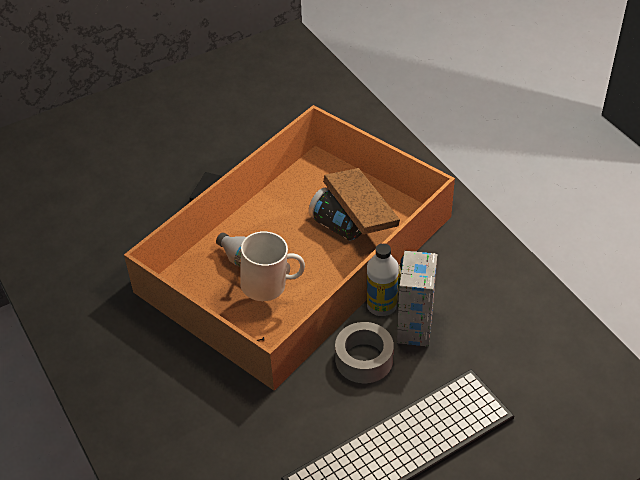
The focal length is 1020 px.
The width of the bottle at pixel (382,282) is 6 cm.
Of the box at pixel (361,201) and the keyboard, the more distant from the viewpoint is the box.
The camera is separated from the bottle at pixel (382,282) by 202 cm.
